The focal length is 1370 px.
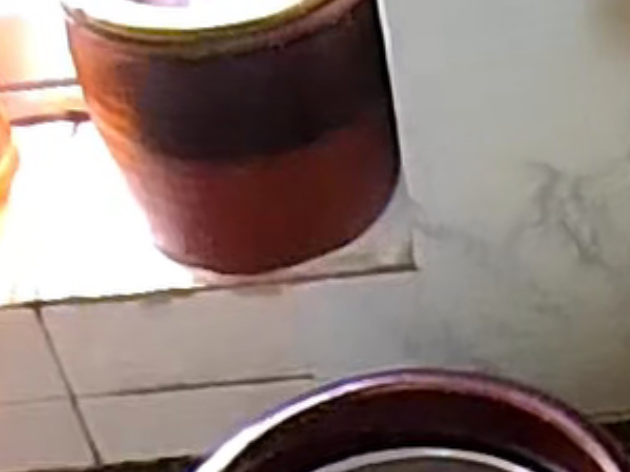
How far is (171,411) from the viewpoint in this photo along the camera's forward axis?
0.742m

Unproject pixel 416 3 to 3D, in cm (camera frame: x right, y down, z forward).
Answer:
(4.1, -9.4, 56.1)

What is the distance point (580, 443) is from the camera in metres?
0.522

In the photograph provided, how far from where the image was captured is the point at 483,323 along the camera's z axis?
0.679 meters

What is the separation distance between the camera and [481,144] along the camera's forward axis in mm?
612

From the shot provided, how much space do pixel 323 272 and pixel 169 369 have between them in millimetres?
105

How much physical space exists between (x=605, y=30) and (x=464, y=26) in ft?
0.195

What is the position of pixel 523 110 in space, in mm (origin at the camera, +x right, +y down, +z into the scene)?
(92, -55, 601)

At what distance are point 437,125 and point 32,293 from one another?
8.87 inches

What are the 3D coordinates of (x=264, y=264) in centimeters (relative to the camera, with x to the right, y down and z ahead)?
(-2.5, 1.4, 67.7)

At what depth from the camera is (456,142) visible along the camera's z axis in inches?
24.10

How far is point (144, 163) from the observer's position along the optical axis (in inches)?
25.54

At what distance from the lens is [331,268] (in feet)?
2.204

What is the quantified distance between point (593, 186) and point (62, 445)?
0.323 meters

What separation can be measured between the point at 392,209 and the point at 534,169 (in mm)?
73

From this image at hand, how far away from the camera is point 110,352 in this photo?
707 mm

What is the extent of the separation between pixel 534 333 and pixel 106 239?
8.74 inches

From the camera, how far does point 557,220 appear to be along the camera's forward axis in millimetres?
638
